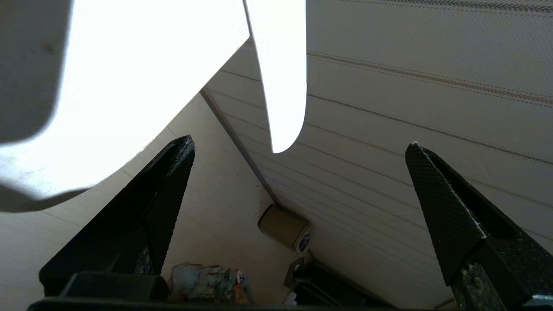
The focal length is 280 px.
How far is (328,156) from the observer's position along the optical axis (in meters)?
0.851

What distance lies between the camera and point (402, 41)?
42.2 centimetres

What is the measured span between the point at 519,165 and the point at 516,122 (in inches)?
4.22

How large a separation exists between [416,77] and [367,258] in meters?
1.305

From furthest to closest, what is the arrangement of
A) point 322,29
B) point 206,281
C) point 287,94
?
1. point 206,281
2. point 322,29
3. point 287,94

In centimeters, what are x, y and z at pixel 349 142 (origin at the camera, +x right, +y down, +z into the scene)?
(18.7, -3.0, 72.3)

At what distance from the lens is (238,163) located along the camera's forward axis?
52.82 inches

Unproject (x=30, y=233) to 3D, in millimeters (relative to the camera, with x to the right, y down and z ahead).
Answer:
(-666, 219, 744)

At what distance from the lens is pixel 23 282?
771 millimetres

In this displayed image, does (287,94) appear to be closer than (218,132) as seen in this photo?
Yes

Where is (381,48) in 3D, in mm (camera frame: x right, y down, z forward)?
(170, -171, 452)

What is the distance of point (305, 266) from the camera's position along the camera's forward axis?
266.9 centimetres

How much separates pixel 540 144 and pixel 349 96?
0.321 metres

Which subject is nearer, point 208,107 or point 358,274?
point 208,107

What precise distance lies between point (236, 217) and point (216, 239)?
0.149 metres

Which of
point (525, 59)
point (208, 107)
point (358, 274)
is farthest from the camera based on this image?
point (358, 274)

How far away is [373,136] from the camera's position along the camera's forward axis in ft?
2.119

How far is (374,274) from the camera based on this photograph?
1749mm

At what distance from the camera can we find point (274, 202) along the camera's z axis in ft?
5.677

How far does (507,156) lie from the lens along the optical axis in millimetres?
476

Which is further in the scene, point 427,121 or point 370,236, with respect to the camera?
point 370,236

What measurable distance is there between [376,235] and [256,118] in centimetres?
71.4

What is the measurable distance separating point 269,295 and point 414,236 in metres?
1.627
